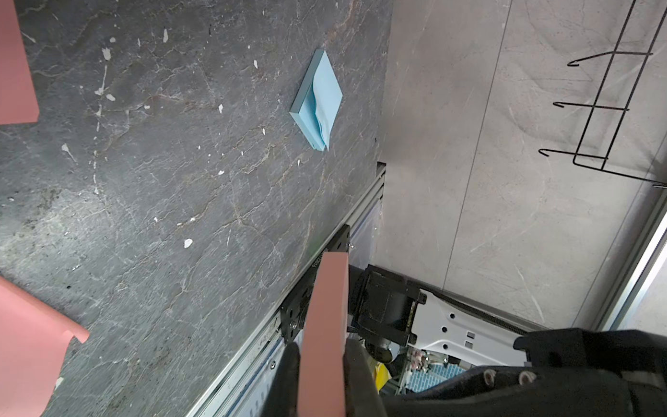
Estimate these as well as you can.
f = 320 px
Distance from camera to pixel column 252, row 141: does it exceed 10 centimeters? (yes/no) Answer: yes
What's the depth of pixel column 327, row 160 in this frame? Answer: roughly 43.0 centimeters
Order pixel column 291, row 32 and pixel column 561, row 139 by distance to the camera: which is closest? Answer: pixel column 291, row 32
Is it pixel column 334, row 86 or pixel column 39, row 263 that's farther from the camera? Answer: pixel column 334, row 86
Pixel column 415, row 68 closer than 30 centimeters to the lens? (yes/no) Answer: no
